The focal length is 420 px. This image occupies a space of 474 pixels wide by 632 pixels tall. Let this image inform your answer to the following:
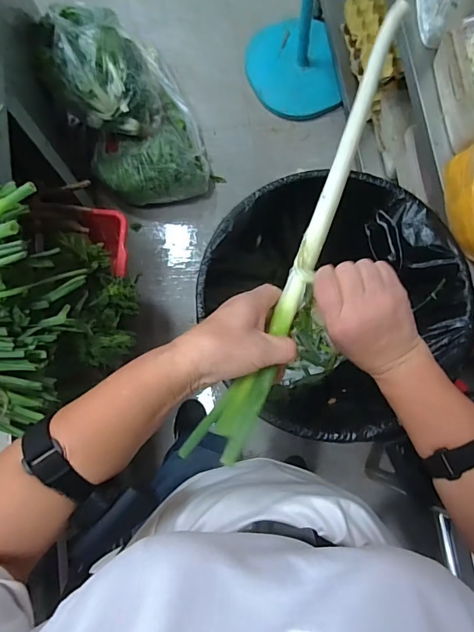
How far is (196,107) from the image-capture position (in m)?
1.867

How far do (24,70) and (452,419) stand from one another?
57.76 inches

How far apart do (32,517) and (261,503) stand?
7.26 inches

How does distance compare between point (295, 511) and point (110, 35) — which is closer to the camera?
point (295, 511)

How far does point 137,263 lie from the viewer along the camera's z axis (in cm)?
162.0

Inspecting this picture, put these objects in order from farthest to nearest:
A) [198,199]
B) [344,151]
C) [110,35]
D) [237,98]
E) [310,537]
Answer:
[237,98] > [198,199] > [110,35] > [344,151] > [310,537]

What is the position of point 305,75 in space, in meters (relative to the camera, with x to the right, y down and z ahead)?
(0.280, -0.950, 1.739)

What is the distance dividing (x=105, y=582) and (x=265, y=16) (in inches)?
99.36

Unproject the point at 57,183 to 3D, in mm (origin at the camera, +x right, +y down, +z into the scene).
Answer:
(-427, -312, 1082)

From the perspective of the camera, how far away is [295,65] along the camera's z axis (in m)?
1.728

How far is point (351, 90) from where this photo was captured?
1553 mm

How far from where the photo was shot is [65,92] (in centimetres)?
140.6

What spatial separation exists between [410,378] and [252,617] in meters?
0.250

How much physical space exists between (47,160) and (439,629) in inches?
44.32

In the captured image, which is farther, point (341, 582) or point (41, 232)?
point (41, 232)

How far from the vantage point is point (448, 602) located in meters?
0.198

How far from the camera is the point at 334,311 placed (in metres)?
0.373

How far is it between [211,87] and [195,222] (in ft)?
2.127

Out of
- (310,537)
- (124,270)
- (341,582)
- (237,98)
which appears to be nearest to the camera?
(341,582)

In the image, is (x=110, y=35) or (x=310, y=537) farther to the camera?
(x=110, y=35)

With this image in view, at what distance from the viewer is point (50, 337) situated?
613 mm

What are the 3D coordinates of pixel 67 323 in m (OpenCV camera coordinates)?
(-0.243, 0.014, 0.632)

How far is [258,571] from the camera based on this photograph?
8.87 inches
